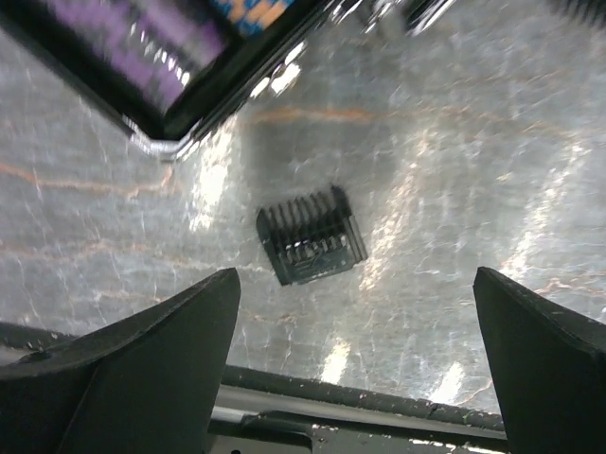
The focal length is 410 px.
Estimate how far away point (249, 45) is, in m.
0.143
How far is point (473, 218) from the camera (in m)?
0.226
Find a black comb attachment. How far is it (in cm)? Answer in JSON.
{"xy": [309, 232], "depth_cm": 21.4}
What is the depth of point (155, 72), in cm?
14.0
